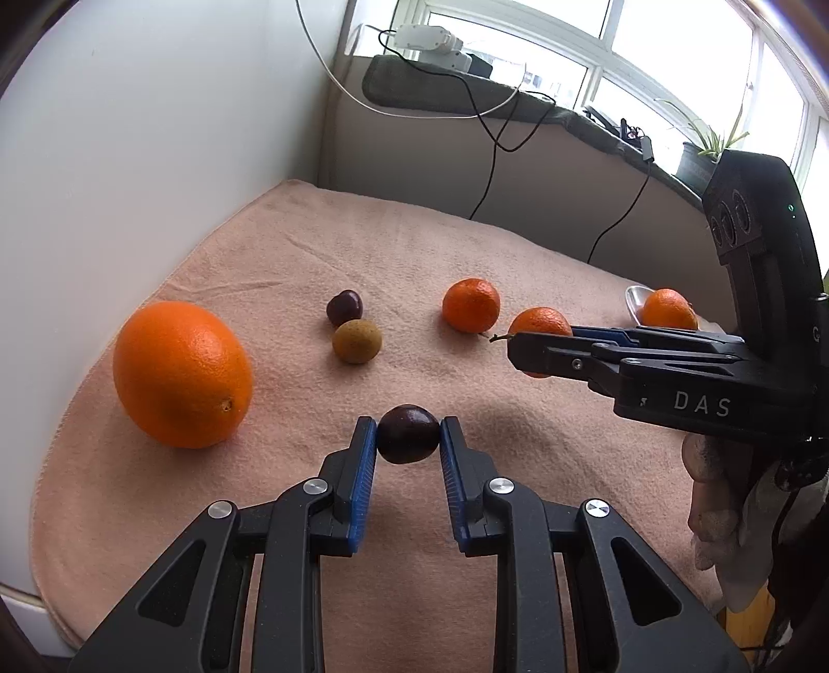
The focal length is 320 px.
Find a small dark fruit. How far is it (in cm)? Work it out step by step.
Location: (407, 430)
Opposite edges: (376, 434), (439, 434)
Apparent size = 439 − 376 = 63 px
Real size ≈ 2.2 cm
Distance = focal length × real size / apparent size = 320 × 2.2 / 63 = 11.2 cm
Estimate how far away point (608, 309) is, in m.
0.299
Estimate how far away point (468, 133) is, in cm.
39.1
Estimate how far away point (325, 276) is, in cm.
22.6
